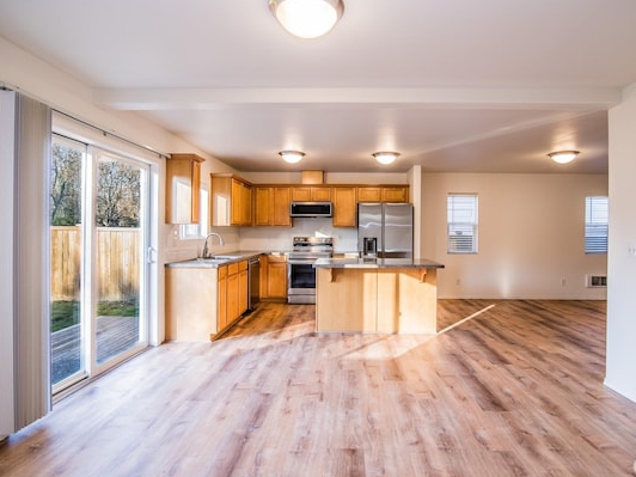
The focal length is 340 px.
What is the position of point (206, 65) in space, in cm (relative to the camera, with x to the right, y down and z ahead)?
(-79, -124, 246)

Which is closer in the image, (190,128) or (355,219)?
(190,128)

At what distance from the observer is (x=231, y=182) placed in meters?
5.44

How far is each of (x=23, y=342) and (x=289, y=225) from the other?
14.7 feet

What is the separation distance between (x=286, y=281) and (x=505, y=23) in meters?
5.09

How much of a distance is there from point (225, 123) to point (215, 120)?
0.14 metres

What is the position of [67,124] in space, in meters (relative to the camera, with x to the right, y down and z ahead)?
(-1.89, -0.87, 2.70)

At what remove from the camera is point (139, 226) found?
3.85 meters

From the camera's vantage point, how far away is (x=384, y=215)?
5994 millimetres

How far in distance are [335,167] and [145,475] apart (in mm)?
5215

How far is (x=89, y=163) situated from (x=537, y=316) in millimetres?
6100

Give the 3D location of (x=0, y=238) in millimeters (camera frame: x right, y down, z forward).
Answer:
(-1915, -3, 2192)

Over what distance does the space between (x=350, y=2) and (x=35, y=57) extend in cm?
221

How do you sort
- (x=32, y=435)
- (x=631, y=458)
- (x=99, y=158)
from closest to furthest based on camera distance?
(x=631, y=458) → (x=32, y=435) → (x=99, y=158)

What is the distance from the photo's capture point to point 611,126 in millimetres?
2707

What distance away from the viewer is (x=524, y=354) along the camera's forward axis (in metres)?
3.52

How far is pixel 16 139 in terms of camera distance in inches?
86.8

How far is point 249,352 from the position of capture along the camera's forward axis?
373cm

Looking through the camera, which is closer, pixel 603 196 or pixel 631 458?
pixel 631 458

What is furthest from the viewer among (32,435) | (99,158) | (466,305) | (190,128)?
(466,305)

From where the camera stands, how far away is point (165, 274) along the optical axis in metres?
4.10

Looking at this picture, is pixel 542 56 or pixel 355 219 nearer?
pixel 542 56

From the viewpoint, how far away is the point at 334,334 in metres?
4.35
